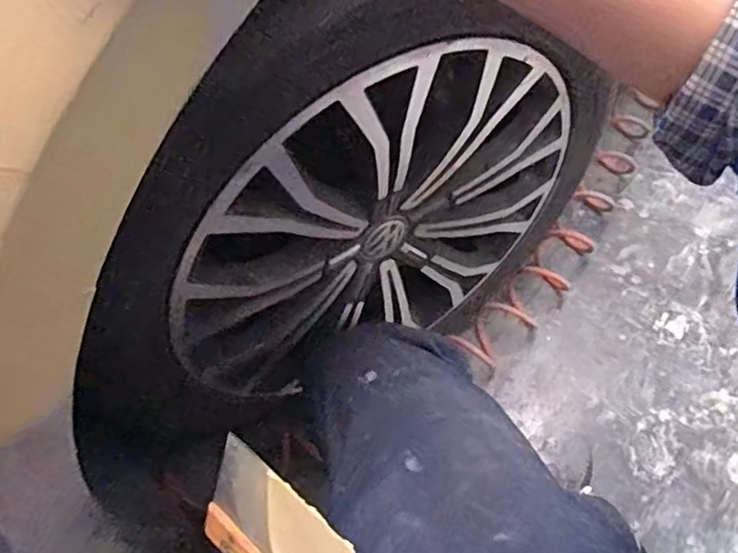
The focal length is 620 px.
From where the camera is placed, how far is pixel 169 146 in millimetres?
435

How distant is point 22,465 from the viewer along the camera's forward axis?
1.278 ft

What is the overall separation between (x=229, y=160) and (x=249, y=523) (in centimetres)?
29.8

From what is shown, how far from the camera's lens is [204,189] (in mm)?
474

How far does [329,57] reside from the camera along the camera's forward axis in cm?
45.0

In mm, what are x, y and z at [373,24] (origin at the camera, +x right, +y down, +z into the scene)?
(5, -178, 446)

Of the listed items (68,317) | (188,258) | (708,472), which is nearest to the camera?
(68,317)

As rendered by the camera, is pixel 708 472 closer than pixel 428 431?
No

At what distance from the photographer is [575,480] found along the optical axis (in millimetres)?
860

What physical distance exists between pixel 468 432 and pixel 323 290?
0.219 m

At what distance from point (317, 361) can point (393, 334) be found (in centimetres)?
10.4

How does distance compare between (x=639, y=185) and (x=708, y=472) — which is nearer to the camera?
(x=708, y=472)

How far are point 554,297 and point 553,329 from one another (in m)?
0.056

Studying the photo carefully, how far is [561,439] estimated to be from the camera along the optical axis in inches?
34.80

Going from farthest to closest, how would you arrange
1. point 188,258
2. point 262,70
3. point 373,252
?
point 373,252, point 188,258, point 262,70

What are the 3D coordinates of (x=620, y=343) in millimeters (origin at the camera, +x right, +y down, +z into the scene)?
(398, 106, 938)

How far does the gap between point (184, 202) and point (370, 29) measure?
0.604ft

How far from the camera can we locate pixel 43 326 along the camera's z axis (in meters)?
0.335

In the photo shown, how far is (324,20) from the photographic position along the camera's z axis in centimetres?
43.4

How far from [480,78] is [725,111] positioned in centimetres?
33.7

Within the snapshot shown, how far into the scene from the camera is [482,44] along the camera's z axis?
0.519 metres

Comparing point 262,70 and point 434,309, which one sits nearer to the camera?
point 262,70

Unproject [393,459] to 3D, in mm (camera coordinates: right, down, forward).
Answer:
(25, 179, 593)
